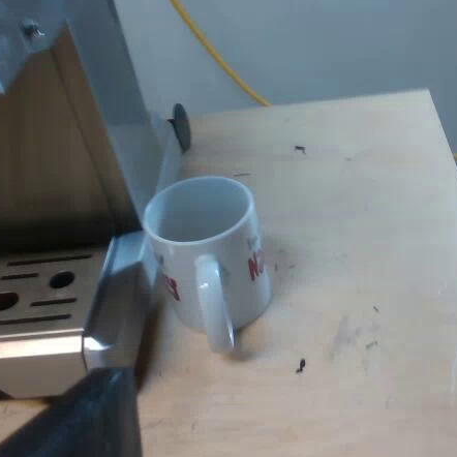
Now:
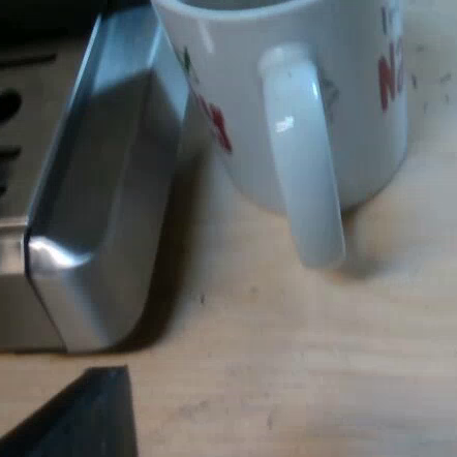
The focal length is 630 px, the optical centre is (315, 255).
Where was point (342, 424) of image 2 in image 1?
[228, 425]
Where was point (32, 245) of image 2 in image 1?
[85, 339]
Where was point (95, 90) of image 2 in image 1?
[113, 271]
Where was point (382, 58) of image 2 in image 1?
[249, 259]
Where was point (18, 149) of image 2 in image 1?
[75, 298]
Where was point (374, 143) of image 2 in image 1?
[249, 295]
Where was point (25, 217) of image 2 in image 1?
[81, 327]
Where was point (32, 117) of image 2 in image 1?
[82, 284]
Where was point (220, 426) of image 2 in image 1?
[168, 431]
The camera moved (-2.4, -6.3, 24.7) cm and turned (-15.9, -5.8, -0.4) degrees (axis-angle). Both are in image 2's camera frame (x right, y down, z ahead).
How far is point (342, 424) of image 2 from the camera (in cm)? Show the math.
Same point in image 1: (228, 425)
Lens distortion: small
With the camera's turn undone = (228, 425) rotated by (15.9, 5.8, 0.4) degrees = (294, 245)
Shift in y = 245 - 424 = -179 px
Pixels from centre = 245 - 255 = -10 px
Depth = (focal length · move down - pixels from centre · move ahead) / shift = (630 · (-6.3) - (-10) · 24.7) / (-179) = (-3969 - (-247)) / (-179) = -3722 / (-179) = 20.8 cm
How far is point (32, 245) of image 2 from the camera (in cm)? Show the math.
Same point in image 1: (85, 339)
Lens distortion: small
With the camera's turn undone = (85, 339) rotated by (15.9, 5.8, 0.4) degrees = (155, 162)
Shift in x = 155 - 32 = 123 px
Pixels from centre = 155 - 315 = -160 px
Depth = (focal length · move right - pixels from centre · move ahead) / shift = (630 · (-2.4) - (-160) · 24.7) / 123 = (-1512 - (-3952)) / 123 = 2440 / 123 = 19.8 cm
